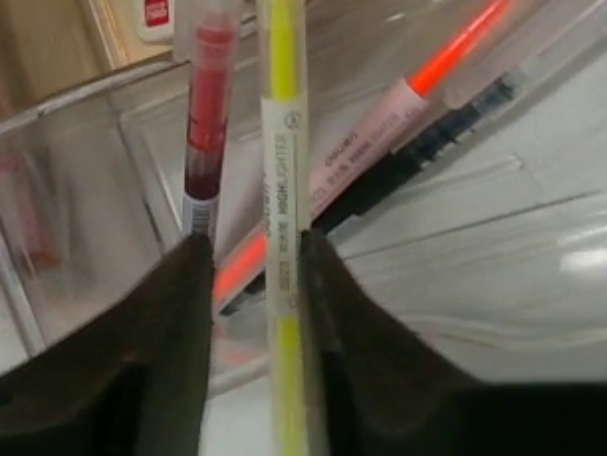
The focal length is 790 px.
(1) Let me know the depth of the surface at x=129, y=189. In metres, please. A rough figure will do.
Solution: approximately 0.25 m
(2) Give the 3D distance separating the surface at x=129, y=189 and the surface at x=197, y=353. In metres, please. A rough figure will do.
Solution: approximately 0.14 m
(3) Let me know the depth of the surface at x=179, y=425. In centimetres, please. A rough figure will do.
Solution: approximately 11 cm
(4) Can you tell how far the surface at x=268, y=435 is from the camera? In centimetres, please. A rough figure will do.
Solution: approximately 26 cm
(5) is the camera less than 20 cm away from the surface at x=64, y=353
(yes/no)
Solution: yes
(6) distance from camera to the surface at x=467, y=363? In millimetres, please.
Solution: approximately 223 mm
